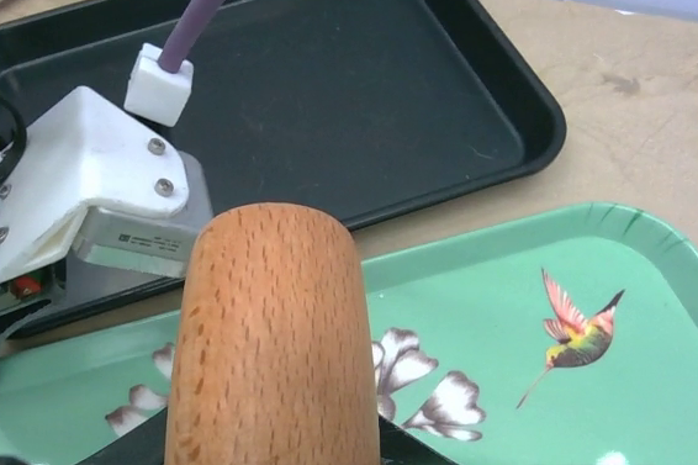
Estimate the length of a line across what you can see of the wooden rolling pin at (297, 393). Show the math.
Actual size ≈ 3.1 cm
Endpoints: (170, 393), (374, 393)
Size in pixels = 374 - 170 = 204 px
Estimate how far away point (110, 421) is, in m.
0.262
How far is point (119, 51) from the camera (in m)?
0.381
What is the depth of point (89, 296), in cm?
29.2
